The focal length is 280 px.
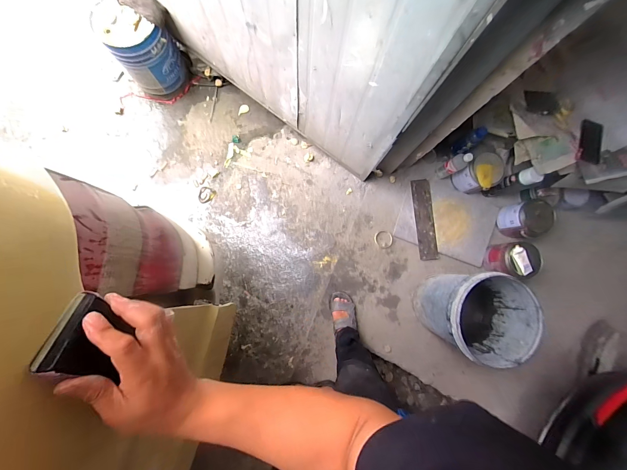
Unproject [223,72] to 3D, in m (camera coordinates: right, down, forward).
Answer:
(-0.444, -0.796, 1.369)

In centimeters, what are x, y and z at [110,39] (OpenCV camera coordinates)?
(-84.8, -81.7, 116.7)

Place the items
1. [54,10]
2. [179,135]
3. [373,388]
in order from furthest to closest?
1. [54,10]
2. [179,135]
3. [373,388]

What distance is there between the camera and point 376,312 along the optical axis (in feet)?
4.32

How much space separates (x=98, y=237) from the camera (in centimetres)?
37.3

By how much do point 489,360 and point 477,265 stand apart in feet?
1.76

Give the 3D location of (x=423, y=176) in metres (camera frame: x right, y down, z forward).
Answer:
(0.542, -0.289, 1.376)

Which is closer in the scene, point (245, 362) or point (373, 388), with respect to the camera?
point (373, 388)

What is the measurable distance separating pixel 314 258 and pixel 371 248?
280 millimetres

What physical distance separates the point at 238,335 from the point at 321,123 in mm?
1003

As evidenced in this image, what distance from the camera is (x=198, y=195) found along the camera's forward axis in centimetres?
144.8

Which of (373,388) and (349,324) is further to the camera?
(349,324)

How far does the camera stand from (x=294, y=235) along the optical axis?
1336mm

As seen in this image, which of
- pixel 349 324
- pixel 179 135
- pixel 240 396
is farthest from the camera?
pixel 179 135

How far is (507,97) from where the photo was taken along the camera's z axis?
1010 millimetres

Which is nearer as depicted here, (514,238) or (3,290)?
(3,290)

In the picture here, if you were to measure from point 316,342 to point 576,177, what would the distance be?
1.24 m

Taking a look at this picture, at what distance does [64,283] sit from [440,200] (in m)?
1.43

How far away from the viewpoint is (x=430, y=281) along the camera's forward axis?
4.111ft

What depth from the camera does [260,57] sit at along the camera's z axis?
1033 mm

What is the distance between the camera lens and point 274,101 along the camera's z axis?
127.0cm

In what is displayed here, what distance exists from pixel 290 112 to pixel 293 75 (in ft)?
0.81

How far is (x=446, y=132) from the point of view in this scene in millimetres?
973
